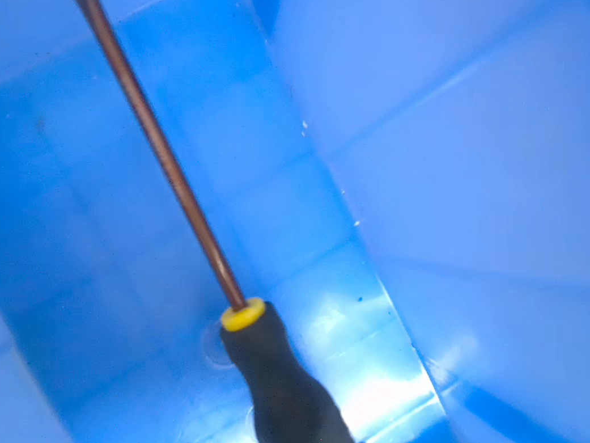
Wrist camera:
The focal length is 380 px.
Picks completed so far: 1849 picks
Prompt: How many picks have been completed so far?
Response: So far, 1849 picks have been completed.

Prompt: What's the distance from my viewpoint to the bin at (572, 161)? A rough figure will do.
Response: I'd estimate 6 cm.

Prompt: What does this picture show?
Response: A screwdriver with a black and yellow handle lies inside a blue plastic bin.

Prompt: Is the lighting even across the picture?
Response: No, there is a bright glare near the bottom, right of center.

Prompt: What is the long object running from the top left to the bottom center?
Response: A screwdriver

